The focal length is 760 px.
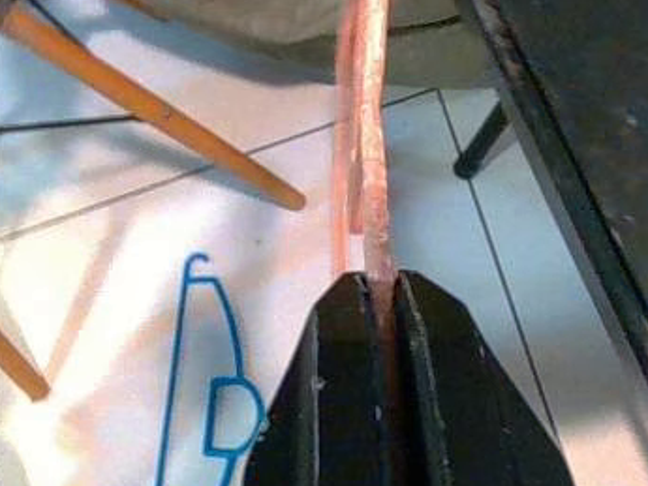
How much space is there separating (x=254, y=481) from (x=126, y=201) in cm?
88.2

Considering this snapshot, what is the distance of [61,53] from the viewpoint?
2.224 feet

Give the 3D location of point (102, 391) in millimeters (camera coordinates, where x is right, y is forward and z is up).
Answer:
(-247, 851, -165)

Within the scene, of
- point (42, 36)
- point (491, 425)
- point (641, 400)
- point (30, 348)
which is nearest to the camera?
point (491, 425)

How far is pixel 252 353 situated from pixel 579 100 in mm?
591

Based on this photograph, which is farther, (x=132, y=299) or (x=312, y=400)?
(x=132, y=299)

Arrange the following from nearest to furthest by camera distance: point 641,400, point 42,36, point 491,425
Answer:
point 491,425, point 641,400, point 42,36

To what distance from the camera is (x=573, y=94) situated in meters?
0.31

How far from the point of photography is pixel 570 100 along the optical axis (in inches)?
12.29

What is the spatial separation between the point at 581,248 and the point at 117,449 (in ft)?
2.19

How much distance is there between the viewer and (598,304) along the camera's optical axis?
0.29 meters

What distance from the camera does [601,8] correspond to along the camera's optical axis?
324mm

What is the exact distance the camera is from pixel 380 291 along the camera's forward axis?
10.1cm

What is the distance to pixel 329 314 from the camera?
0.09 metres

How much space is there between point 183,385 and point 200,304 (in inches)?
3.64

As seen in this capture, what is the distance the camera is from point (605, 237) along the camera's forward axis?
11.39 inches

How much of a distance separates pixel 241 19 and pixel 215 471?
1.539 ft

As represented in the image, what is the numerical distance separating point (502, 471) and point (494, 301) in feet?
2.36

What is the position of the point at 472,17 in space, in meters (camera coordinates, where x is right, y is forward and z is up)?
(0.069, 0.345, 0.105)

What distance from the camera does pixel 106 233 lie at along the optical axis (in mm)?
911

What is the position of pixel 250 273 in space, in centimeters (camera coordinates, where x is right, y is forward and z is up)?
(-8.3, 87.3, -3.4)

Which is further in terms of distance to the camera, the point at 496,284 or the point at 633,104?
the point at 496,284

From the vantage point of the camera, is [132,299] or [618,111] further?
[132,299]
